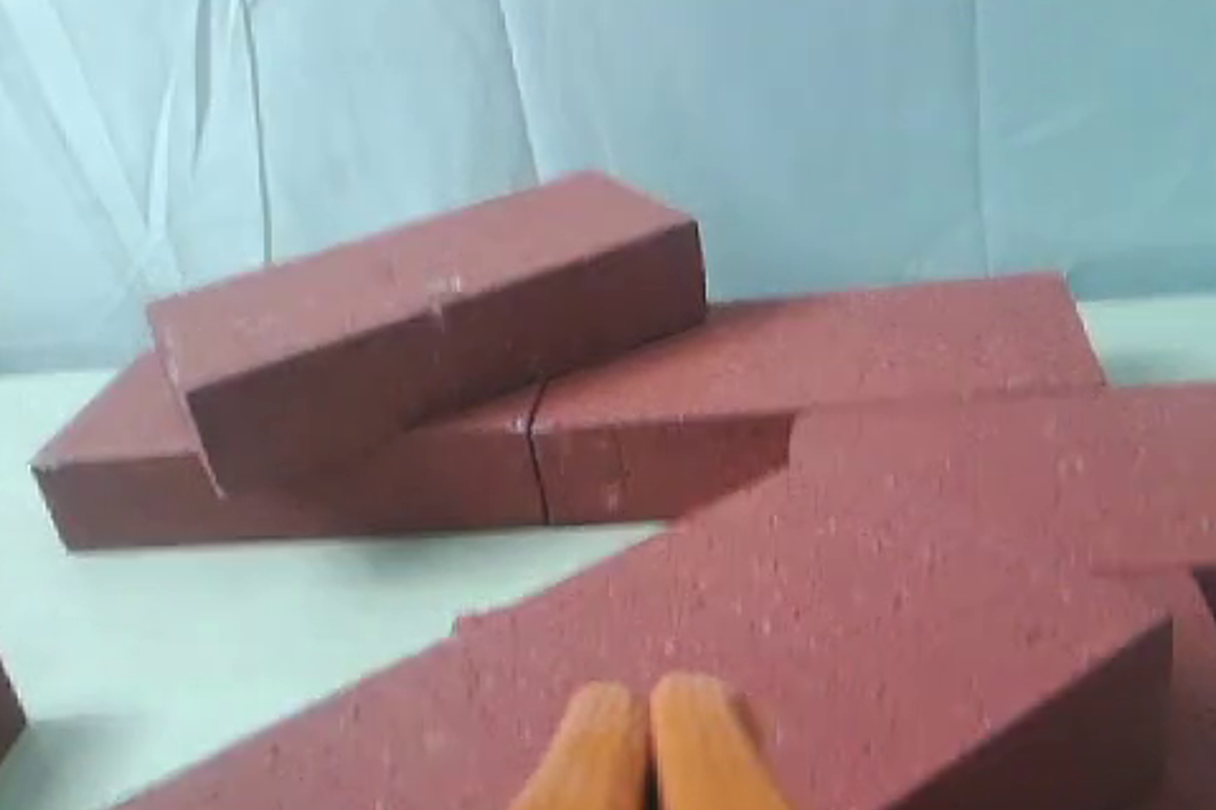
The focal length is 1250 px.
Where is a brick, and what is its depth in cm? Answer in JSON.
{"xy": [300, 361], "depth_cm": 50.8}
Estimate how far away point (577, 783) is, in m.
0.093
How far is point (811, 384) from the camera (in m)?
0.531
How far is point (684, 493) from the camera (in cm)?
53.6
